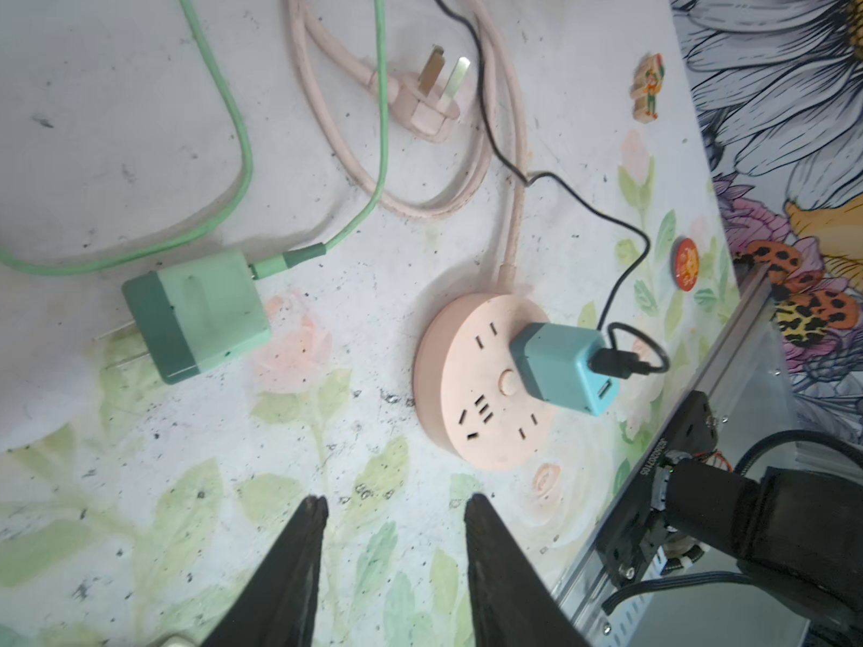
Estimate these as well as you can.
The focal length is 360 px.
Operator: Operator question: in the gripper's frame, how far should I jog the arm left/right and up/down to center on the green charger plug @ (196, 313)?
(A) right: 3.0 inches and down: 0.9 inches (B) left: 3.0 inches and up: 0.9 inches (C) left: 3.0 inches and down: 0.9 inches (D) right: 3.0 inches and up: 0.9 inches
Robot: B
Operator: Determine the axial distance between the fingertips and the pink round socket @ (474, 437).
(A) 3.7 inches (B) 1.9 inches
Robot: A
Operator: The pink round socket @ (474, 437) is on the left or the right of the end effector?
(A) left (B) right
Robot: B
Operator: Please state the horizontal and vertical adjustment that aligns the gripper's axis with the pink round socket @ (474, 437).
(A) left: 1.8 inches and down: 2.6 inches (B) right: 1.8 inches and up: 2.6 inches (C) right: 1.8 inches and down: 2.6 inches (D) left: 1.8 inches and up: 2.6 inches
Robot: C
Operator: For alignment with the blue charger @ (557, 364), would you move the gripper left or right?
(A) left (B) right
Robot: B
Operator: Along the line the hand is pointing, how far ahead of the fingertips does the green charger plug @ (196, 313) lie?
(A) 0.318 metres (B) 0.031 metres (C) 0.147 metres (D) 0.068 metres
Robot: D
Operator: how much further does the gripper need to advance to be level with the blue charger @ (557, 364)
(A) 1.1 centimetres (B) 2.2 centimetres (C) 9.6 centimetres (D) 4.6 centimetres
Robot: C
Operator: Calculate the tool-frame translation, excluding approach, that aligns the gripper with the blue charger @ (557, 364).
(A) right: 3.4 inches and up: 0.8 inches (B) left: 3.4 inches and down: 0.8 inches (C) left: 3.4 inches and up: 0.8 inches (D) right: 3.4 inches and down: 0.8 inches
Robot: D
